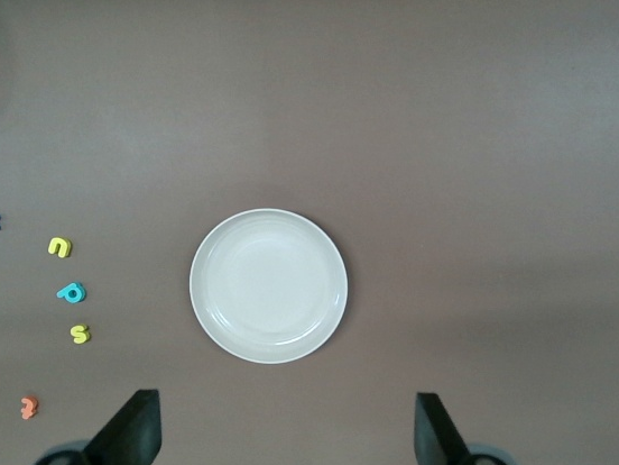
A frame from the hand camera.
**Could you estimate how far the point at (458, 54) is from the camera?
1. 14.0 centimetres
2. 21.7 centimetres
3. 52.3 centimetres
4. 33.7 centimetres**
3. 52.3 centimetres

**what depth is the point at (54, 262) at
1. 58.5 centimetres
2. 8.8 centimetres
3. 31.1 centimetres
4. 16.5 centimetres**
1. 58.5 centimetres

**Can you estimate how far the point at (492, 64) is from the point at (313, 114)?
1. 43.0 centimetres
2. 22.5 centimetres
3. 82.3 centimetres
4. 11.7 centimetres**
2. 22.5 centimetres

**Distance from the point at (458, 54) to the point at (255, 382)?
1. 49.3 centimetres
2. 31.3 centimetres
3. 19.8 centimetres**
1. 49.3 centimetres

